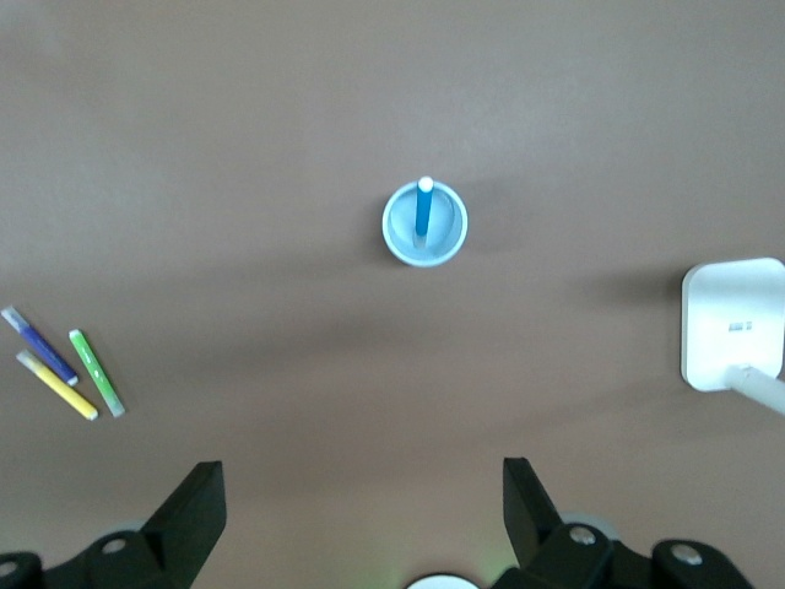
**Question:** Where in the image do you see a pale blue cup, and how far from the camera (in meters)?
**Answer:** 395,239, 0.546 metres

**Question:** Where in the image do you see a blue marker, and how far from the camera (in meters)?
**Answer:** 423,215, 0.529 metres

